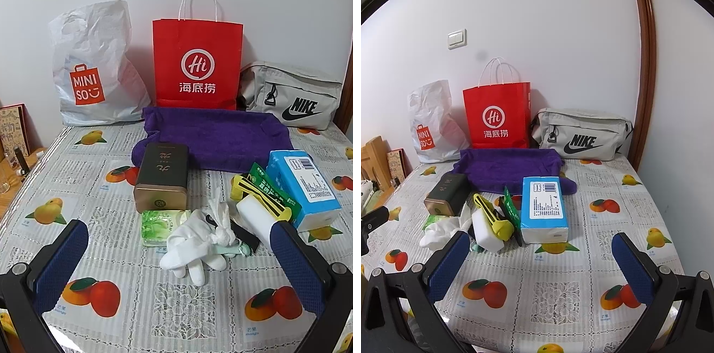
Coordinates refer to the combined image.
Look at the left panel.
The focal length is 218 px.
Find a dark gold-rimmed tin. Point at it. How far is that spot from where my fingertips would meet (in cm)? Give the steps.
Where the fingertips would meet: pixel (179, 216), depth ≈ 13.1 cm
Dark gold-rimmed tin: pixel (161, 176), depth ≈ 33.4 cm
Ahead = object depth − fingertip depth = 33.4 − 13.1 = 20.3 cm
Right of the fingertips ≈ -2.8 cm
Down from the fingertips ≈ -0.9 cm
Straight-line distance = √(ahead² + right² + down²) = √(20.3² + (-2.8)² + (-0.9)²) = 20.5 cm
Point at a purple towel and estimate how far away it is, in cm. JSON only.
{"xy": [211, 136], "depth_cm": 53.4}
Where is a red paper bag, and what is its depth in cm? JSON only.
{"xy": [197, 62], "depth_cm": 51.8}
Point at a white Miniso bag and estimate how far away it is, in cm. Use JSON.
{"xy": [94, 65], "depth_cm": 44.0}
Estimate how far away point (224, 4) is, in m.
0.517
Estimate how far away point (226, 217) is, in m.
0.304
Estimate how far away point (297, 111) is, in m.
0.559
